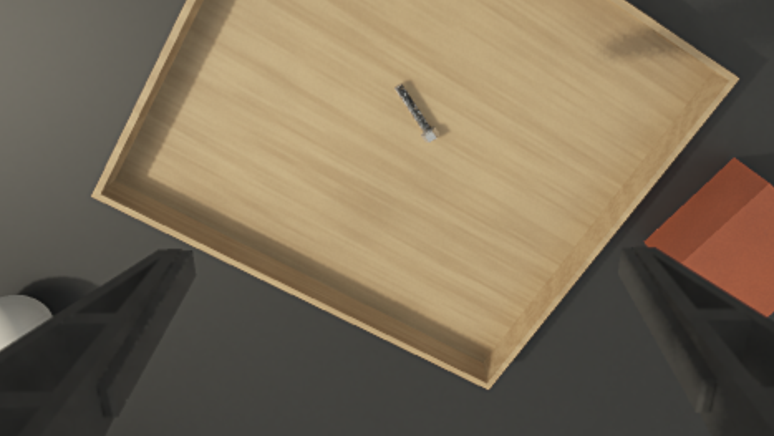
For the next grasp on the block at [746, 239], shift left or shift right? Right.
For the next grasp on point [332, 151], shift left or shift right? Left.
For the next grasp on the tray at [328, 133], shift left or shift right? Left.
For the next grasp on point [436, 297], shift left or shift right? Right.
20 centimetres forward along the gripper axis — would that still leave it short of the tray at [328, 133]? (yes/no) No.
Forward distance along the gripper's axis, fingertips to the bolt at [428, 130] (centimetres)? 9.5 centimetres.
